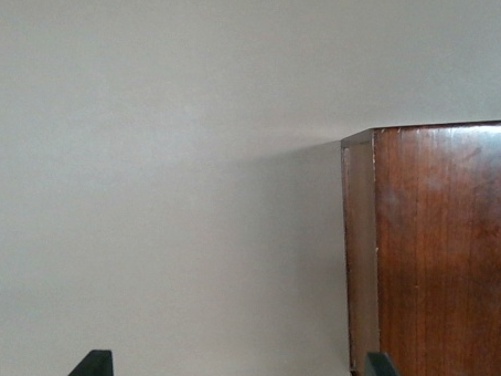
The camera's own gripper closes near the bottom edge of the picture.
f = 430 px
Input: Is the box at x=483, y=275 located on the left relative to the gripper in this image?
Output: no
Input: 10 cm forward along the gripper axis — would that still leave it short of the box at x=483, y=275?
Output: yes
